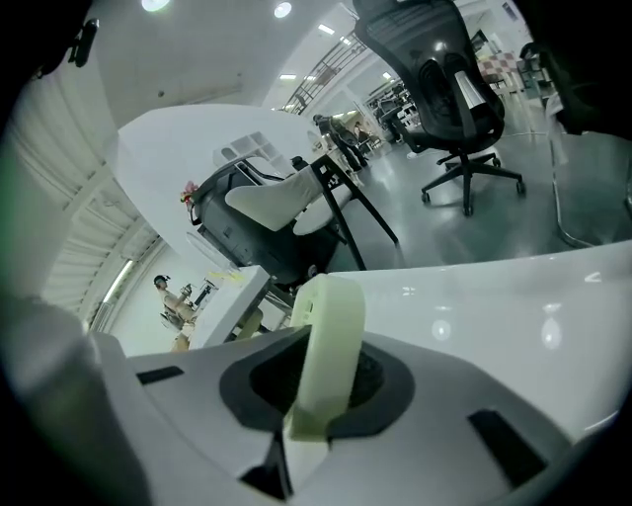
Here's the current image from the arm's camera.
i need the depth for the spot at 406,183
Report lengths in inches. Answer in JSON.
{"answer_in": 51.2}

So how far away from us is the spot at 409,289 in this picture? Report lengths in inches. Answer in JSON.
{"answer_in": 4.7}

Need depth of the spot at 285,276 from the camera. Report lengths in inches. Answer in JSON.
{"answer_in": 40.4}

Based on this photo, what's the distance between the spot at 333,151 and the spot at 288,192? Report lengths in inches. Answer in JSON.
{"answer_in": 131.3}

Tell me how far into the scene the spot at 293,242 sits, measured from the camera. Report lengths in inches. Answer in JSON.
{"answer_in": 39.7}

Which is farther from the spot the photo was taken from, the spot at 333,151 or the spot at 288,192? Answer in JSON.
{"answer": "spot at 333,151"}

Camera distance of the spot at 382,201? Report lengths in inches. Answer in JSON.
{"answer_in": 54.6}

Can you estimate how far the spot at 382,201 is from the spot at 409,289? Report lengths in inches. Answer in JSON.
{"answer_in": 58.3}

